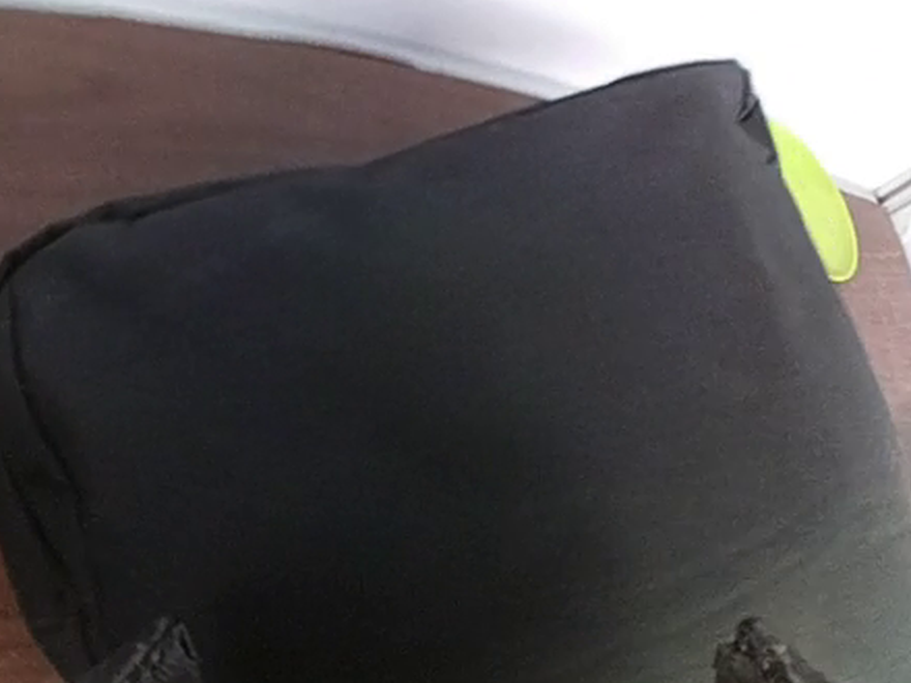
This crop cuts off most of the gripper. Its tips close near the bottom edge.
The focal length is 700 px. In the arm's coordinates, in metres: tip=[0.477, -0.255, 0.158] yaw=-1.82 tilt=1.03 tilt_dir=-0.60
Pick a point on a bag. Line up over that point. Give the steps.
Bag: at (464, 423)
Going straight down, the gripper lands at: (383, 663)
Gap right in the picture ≈ 0.013 m
Gap up in the picture ≈ 0.048 m
Picture right, in the arm's axes = (cos(yaw), sin(yaw)) = (cos(-1.82), sin(-1.82)) = (-0.247, -0.969)
Picture up, in the arm's axes = (-sin(yaw), cos(yaw)) = (0.969, -0.247)
Move = gap right × picture right + gap up × picture up = 0.013 × (-0.247, -0.969) + 0.048 × (0.969, -0.247) = (0.043, -0.024) m
Target = tip + move = (0.477, -0.255) + (0.043, -0.024) = (0.520, -0.279) m
Distance to move = √(0.043² + (-0.024)²) = 0.049 m
Lined up before moving (within 0.02 m)? 0.049 ≥ 0.02, so no
